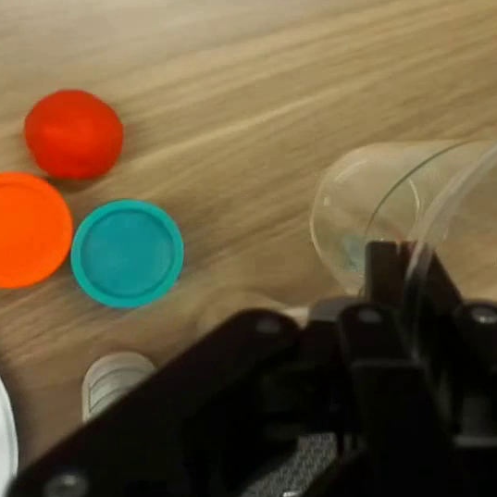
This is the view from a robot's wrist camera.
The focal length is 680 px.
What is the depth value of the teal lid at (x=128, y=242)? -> The depth is 31.5cm.
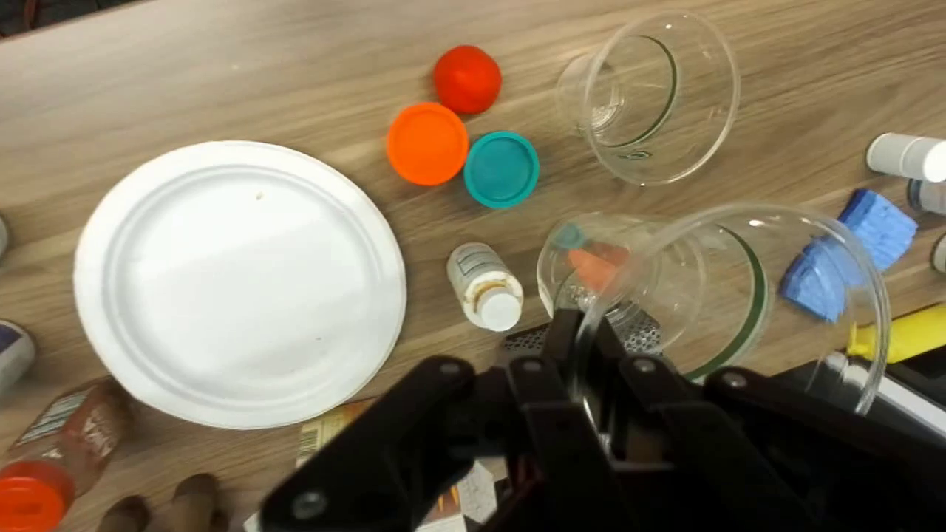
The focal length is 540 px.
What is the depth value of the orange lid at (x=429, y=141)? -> The depth is 34.3cm.
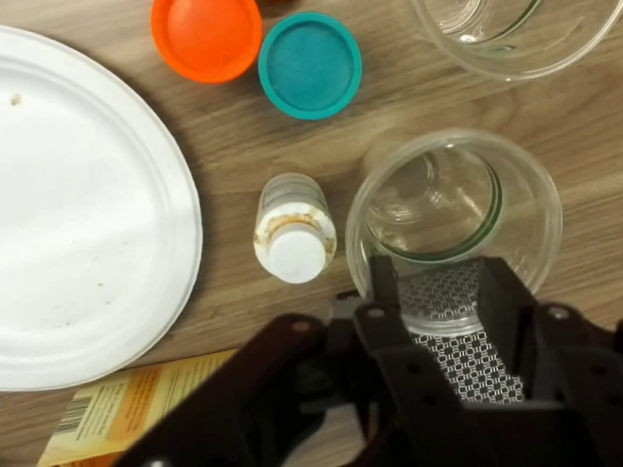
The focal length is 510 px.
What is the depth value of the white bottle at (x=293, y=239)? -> The depth is 23.3cm.
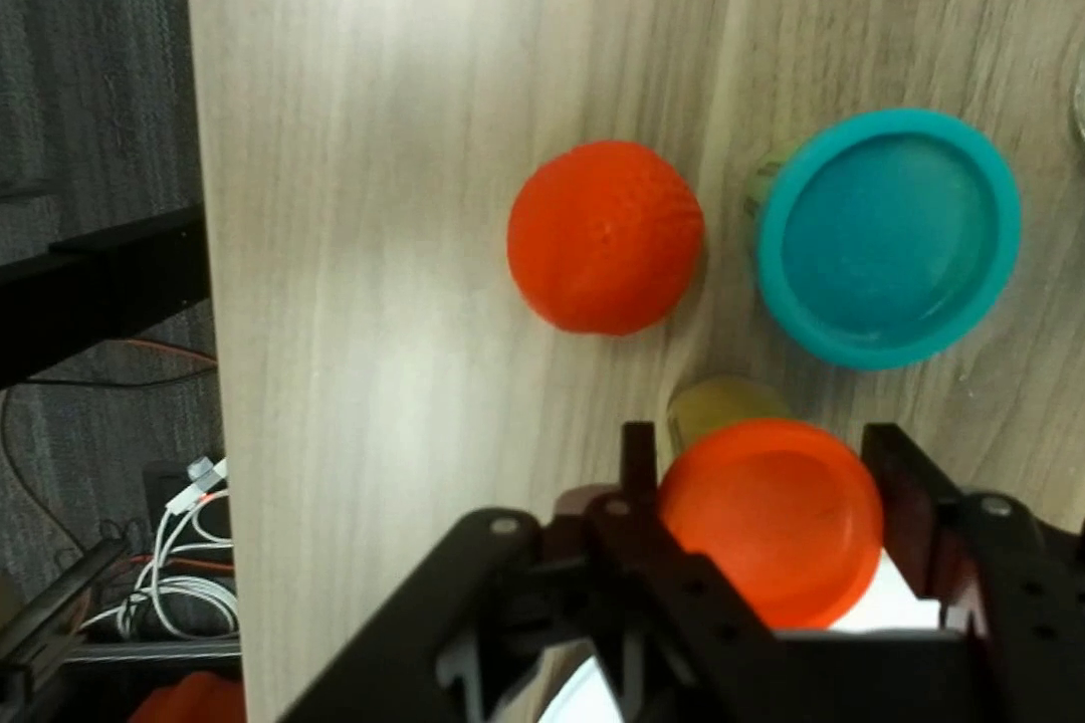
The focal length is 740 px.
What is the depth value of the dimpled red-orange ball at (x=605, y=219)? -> The depth is 14.9cm.
